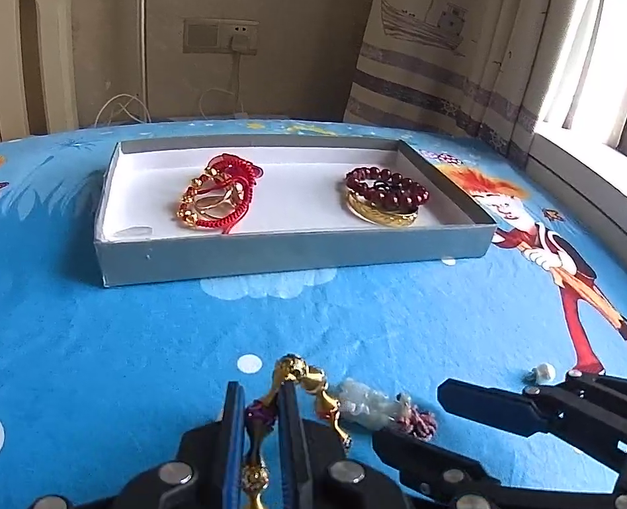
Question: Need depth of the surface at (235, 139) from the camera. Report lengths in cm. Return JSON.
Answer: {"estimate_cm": 37.3}

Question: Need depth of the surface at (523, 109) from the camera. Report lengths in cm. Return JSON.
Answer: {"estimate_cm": 53.1}

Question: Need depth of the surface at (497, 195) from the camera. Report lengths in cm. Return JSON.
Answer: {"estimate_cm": 45.1}

